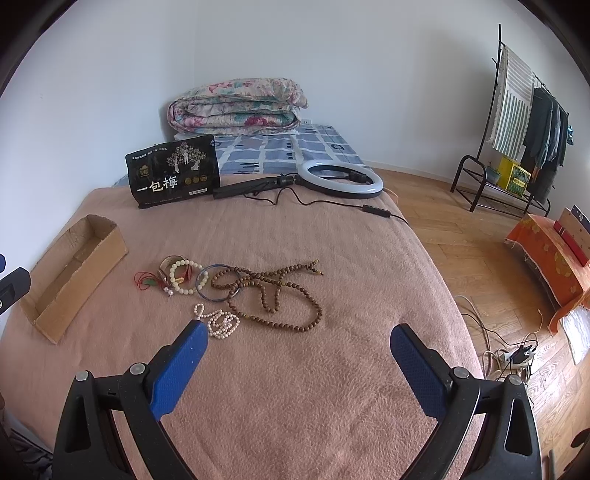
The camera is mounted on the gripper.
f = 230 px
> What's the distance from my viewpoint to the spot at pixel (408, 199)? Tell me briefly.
1339 millimeters, roughly.
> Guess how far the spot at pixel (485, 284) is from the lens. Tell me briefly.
808 millimeters, roughly.
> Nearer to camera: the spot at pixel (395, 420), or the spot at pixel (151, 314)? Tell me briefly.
The closer one is the spot at pixel (395, 420).
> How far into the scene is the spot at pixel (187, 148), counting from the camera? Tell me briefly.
About 445 millimeters.
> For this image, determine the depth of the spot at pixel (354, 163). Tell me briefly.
The depth is 826 millimeters.
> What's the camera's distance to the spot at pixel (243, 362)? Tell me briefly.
Somewhere near 243 millimeters.
